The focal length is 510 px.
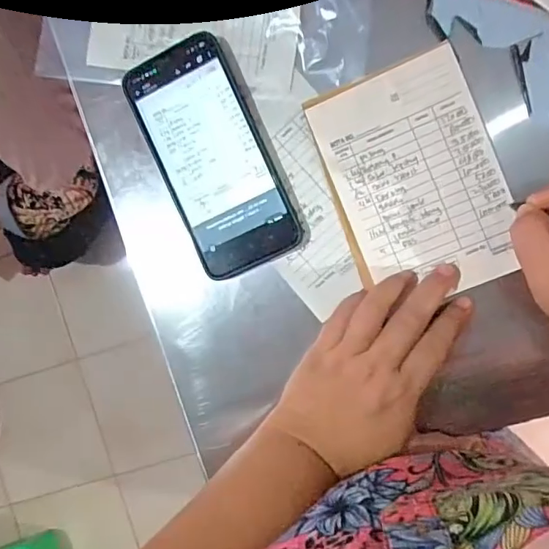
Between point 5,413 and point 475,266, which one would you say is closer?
point 475,266

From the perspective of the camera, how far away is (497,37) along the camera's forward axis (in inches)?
13.39

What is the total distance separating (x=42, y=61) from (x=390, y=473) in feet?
1.271

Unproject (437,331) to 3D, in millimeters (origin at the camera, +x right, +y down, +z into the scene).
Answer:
(106, 37, 333)

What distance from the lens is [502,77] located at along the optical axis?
34.1 centimetres

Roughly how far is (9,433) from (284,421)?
4.001ft

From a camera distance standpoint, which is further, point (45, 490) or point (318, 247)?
point (45, 490)

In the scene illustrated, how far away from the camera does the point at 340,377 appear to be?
333mm

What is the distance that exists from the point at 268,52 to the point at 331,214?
0.124m

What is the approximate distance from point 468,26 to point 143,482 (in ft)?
4.096

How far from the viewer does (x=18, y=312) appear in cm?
124.9

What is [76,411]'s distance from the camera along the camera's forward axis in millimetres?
1261

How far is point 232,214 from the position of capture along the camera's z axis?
36.4 centimetres

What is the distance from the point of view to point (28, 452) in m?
1.284

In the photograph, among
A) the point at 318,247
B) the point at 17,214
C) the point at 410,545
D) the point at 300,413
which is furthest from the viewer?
the point at 17,214

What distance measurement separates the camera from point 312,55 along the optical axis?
0.357 metres

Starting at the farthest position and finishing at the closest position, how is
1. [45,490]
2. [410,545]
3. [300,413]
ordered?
[45,490], [300,413], [410,545]

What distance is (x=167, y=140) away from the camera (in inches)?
14.52

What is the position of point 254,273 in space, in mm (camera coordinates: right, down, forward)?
(-15, -1, 377)

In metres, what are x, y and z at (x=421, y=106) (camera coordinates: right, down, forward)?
(0.100, -0.114, 0.348)

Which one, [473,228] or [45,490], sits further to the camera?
[45,490]

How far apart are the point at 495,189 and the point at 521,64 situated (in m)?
0.083

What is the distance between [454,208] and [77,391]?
1138 millimetres
